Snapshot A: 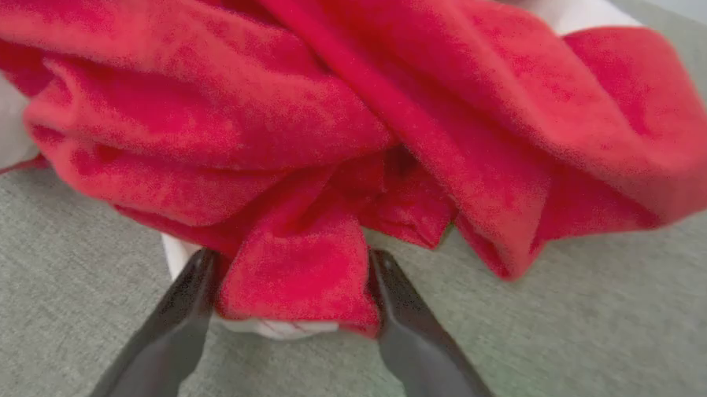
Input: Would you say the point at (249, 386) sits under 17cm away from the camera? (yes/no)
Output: Yes
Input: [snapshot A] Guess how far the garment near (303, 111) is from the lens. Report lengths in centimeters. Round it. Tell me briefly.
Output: The garment near (303, 111) sits about 7cm away.
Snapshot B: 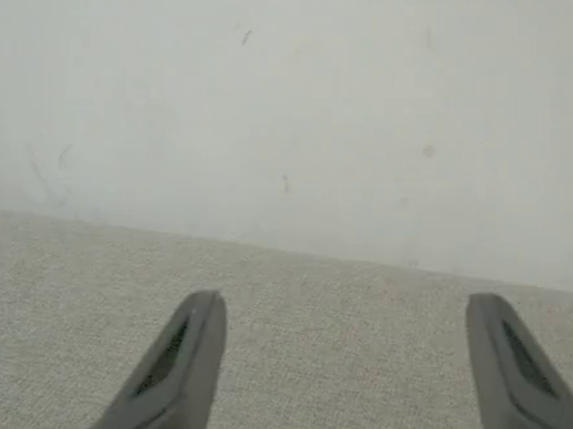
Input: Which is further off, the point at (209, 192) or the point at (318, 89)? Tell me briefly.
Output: The point at (209, 192) lies farther out.
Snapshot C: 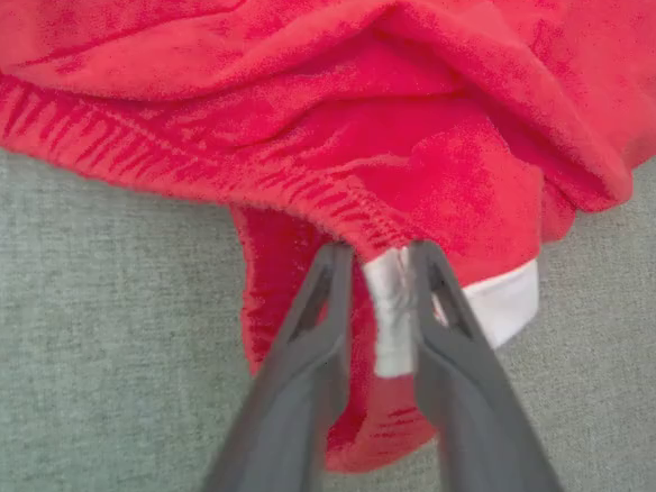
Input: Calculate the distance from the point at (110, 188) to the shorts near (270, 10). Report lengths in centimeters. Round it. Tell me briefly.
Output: I get 6cm.
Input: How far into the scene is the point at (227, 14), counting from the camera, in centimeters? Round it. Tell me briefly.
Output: Roughly 14cm from the viewpoint.
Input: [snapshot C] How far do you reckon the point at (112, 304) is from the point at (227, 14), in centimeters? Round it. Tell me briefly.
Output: approx 7cm
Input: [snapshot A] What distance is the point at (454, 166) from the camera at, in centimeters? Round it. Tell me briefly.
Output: Close to 9cm.
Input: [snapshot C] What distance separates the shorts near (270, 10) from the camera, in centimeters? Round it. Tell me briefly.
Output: Roughly 14cm from the viewpoint.
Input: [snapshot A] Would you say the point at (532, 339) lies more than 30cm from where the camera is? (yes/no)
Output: No
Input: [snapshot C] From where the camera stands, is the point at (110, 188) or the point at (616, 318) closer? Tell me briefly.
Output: I'd say the point at (110, 188).
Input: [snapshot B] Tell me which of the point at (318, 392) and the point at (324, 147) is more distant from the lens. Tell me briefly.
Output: The point at (324, 147) sits farther back.
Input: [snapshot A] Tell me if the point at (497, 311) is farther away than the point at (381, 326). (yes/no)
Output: Yes
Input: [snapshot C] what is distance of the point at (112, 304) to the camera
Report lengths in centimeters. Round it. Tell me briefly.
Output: 13cm or so.
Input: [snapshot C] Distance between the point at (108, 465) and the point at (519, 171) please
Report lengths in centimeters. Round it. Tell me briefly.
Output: Estimated: 11cm.
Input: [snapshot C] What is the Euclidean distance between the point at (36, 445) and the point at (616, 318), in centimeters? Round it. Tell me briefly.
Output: About 18cm.
